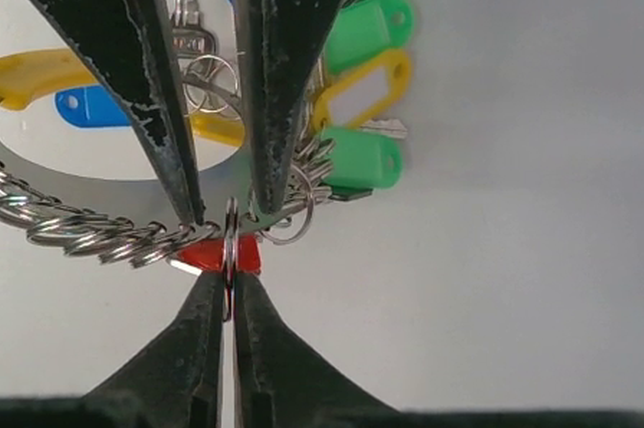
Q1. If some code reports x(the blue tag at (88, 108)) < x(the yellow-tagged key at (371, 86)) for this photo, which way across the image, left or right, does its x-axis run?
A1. Right.

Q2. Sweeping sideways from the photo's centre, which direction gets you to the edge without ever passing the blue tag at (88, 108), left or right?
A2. Right.

